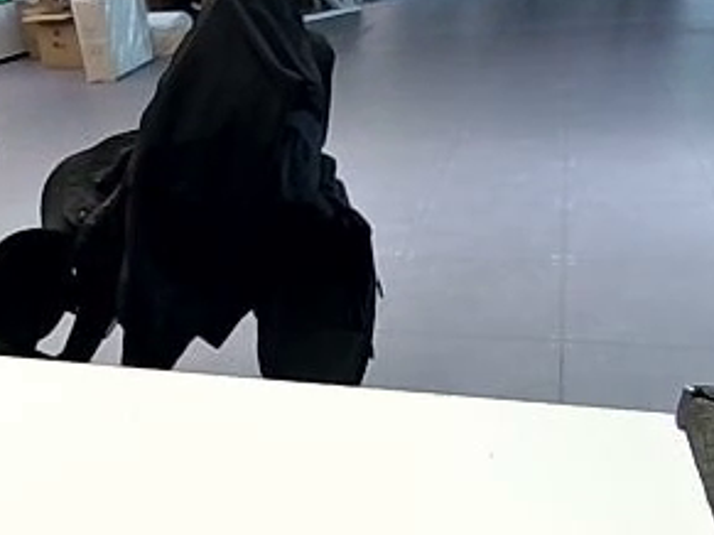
distance from camera to pixel (175, 393)?
Options: 31.4 cm | 22.1 cm | 44.6 cm | 63.4 cm

44.6 cm

Measure pixel (175, 393) to the dark jacket near (217, 177), straight line.
Options: 31.1 cm | 117.8 cm | 60.5 cm | 229.3 cm

60.5 cm

I want to know how far the dark jacket near (217, 177) is from the camera.
Options: 220.6 cm | 480.2 cm | 1045.4 cm | 101.3 cm

101.3 cm

How far away from the viewer does pixel (487, 411) sit?
Options: 40.8 cm | 25.0 cm

40.8 cm

Tell me whether pixel (89, 496) is closer to the camera than pixel (349, 352).
Options: No | Yes

Yes

So how far away from us is pixel (680, 526) in this picture?
Options: 15.5 cm | 32.4 cm

32.4 cm

What's the z-distance of pixel (239, 52) from the camera?
Options: 58.2 cm | 101.2 cm

101.2 cm

Find the distance between pixel (479, 411) and the camera.
Options: 79.6 cm | 301.8 cm | 155.0 cm | 40.9 cm

40.9 cm

